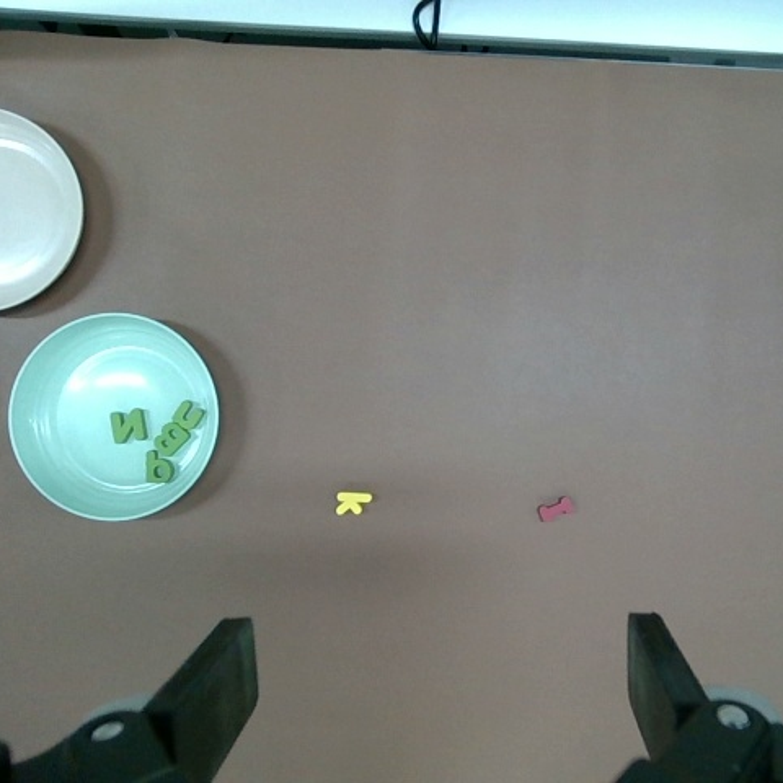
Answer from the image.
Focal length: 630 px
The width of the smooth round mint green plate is 19.5 cm.
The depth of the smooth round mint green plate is 61.6 cm.
